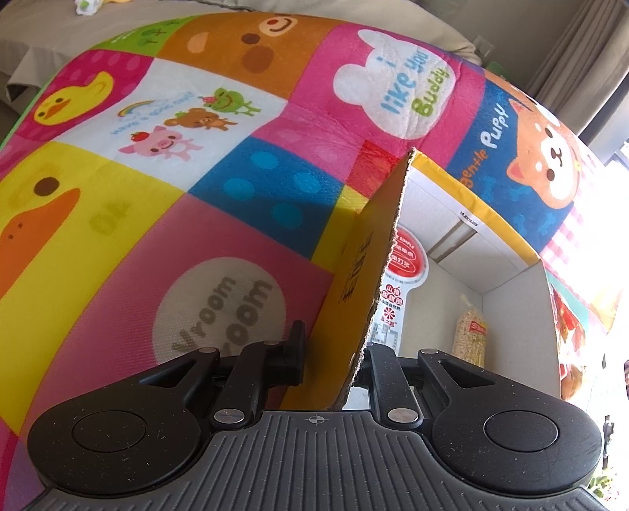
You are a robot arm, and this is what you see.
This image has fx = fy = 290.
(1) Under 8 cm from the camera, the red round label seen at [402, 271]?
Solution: nope
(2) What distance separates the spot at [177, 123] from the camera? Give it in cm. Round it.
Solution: 24 cm
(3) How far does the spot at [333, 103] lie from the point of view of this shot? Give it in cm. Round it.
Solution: 30 cm
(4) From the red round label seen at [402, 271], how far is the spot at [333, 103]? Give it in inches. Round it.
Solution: 8 in
